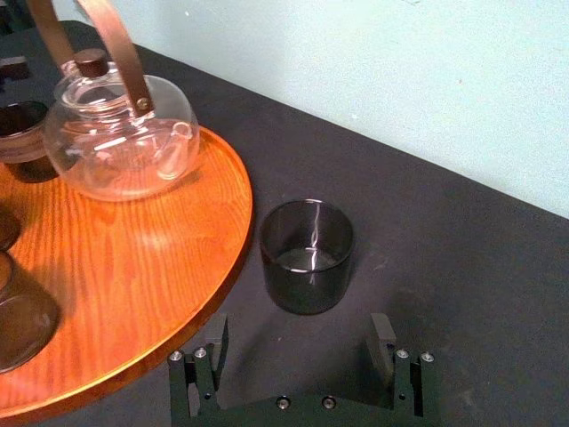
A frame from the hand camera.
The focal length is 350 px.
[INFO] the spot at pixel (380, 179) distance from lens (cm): 35.7
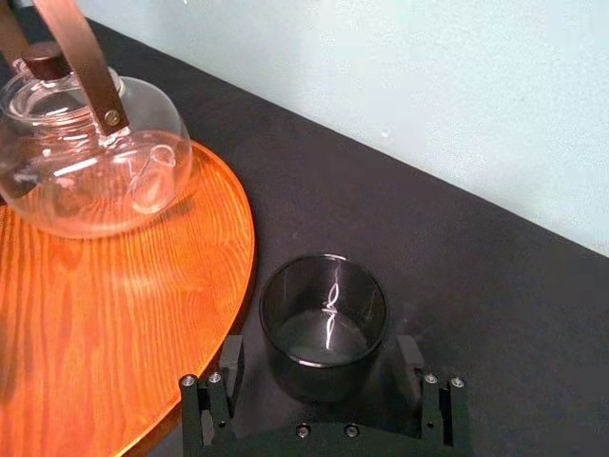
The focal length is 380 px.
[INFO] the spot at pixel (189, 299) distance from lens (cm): 25.6
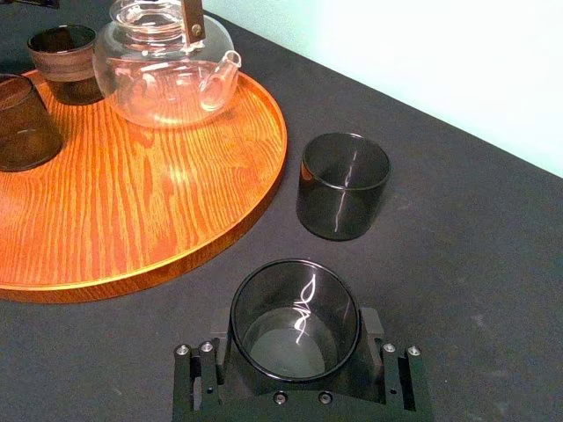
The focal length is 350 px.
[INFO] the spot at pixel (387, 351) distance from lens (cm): 15.2
